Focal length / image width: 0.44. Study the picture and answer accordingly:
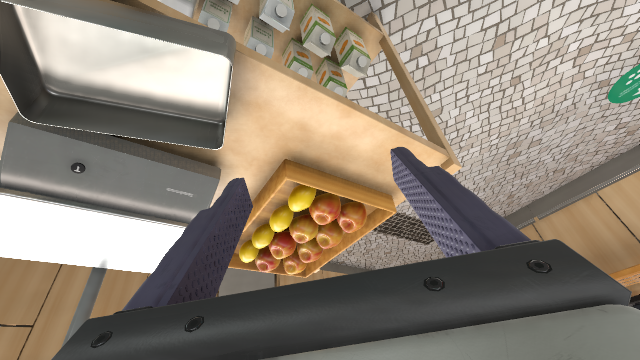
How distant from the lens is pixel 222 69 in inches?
16.80

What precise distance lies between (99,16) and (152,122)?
0.16 metres

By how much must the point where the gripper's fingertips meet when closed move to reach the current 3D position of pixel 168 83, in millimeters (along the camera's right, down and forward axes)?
(-224, -142, 226)

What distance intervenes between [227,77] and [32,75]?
0.25 m

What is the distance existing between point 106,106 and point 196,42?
0.685 ft

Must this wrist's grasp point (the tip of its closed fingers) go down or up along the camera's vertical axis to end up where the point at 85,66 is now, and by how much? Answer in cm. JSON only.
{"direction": "up", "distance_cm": 15.4}

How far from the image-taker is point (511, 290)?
6.3cm

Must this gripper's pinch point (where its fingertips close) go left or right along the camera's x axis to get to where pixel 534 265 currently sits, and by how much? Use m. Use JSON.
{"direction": "right", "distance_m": 0.050}

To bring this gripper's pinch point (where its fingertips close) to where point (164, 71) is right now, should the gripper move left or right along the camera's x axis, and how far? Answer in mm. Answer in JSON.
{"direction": "left", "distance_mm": 222}

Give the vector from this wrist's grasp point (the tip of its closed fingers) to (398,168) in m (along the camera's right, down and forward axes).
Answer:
(0.049, -0.006, -0.025)

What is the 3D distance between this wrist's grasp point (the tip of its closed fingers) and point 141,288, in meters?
0.13

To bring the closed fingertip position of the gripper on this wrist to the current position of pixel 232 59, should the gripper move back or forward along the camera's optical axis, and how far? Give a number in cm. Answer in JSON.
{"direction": "forward", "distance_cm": 15.3}

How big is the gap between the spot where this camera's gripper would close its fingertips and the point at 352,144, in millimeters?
380

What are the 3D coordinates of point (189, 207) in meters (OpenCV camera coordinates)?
(-0.245, 0.052, 0.550)

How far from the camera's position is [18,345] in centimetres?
142.5

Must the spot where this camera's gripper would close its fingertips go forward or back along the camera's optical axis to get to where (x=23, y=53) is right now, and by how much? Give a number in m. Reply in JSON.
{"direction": "forward", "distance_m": 0.158}

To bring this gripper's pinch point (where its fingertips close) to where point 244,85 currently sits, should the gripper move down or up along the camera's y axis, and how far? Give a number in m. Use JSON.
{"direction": "up", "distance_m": 0.145}

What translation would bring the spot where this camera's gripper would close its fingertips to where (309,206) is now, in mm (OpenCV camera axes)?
(-23, 61, 456)

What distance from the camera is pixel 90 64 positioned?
40.0 cm

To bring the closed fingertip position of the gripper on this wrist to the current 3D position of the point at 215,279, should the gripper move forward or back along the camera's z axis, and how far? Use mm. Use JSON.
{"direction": "back", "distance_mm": 73}
